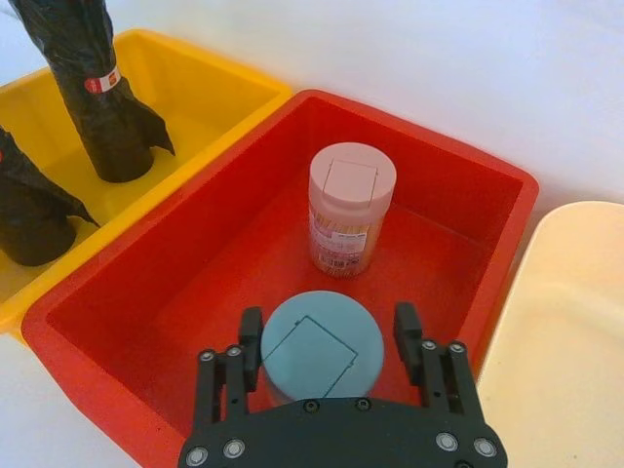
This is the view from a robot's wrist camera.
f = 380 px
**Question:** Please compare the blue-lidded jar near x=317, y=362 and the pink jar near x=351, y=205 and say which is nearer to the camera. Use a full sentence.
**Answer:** The nearer to the camera, of the blue-lidded jar near x=317, y=362 and the pink jar near x=351, y=205, is the blue-lidded jar.

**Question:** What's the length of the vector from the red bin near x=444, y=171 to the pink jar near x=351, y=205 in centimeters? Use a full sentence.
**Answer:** The pink jar near x=351, y=205 lies at a distance from the red bin near x=444, y=171 of about 10 cm.

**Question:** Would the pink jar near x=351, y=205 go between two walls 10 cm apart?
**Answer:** yes

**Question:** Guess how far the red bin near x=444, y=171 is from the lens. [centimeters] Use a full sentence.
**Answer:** From the viewpoint of this photo, the red bin near x=444, y=171 is 26 cm away.

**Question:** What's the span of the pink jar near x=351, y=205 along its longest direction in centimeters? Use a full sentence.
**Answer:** The longest visible dimension of the pink jar near x=351, y=205 is 9 cm.

